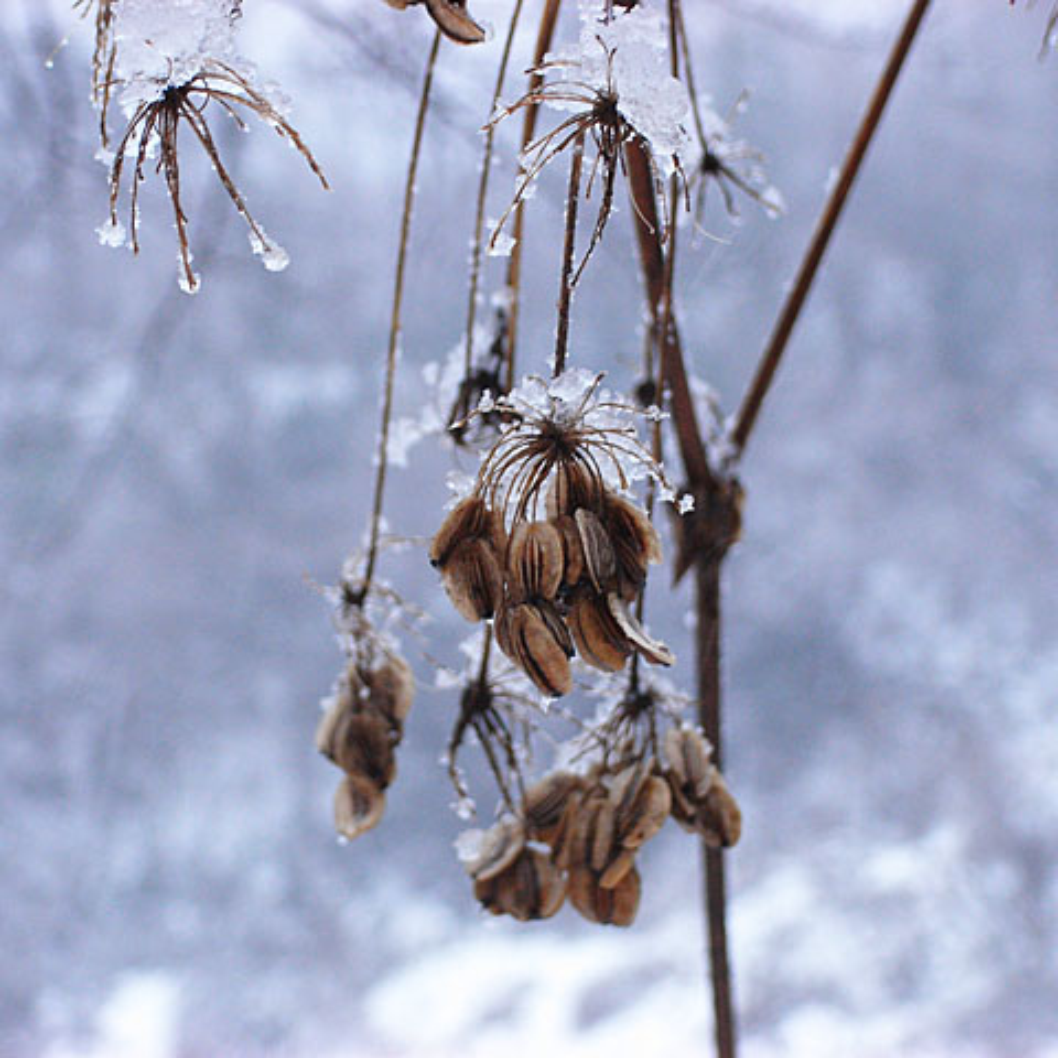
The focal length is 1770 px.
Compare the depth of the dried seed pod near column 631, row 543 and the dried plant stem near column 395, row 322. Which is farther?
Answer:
It's the dried plant stem.
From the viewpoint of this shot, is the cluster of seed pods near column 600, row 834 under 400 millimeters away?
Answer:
yep
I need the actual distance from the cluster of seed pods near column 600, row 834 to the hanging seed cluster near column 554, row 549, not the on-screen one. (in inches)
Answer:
About 1.9 inches apart.
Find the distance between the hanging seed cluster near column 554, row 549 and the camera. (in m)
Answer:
I'd estimate 0.184 meters.
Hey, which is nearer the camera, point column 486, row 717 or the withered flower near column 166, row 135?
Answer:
The closer one is the withered flower near column 166, row 135.
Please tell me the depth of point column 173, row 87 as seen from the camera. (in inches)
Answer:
Approximately 7.6 inches.
